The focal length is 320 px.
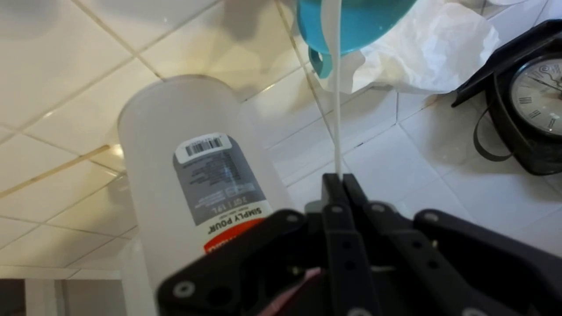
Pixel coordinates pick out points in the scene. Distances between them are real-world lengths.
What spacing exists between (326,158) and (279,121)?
0.580 ft

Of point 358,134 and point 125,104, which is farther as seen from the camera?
point 358,134

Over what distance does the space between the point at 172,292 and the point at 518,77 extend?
57.4 cm

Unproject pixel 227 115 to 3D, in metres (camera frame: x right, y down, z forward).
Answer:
(-0.045, -0.035, 0.267)

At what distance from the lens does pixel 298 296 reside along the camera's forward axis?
0.284 feet

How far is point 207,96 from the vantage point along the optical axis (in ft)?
0.895

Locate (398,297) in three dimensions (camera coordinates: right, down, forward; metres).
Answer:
(0.031, 0.037, 0.085)

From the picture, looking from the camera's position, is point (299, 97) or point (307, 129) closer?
point (299, 97)

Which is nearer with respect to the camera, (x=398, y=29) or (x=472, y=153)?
(x=398, y=29)

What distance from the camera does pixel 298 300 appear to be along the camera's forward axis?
0.085m

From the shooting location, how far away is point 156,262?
210 millimetres

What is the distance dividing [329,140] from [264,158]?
256 millimetres

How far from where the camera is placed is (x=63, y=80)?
23.9 centimetres

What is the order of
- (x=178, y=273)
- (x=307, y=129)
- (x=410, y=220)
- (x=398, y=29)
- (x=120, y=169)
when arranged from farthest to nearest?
(x=307, y=129), (x=120, y=169), (x=398, y=29), (x=410, y=220), (x=178, y=273)

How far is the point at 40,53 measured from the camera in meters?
0.216

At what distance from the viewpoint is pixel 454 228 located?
0.368ft

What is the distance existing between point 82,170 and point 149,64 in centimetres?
14.9

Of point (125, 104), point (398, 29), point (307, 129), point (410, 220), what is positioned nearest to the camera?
point (410, 220)

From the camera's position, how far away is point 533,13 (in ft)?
1.476

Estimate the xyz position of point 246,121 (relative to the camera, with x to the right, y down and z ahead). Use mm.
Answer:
(-32, -32, 285)

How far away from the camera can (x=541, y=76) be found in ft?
1.569

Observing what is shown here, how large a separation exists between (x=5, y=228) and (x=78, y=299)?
363 mm

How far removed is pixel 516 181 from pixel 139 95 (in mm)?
521
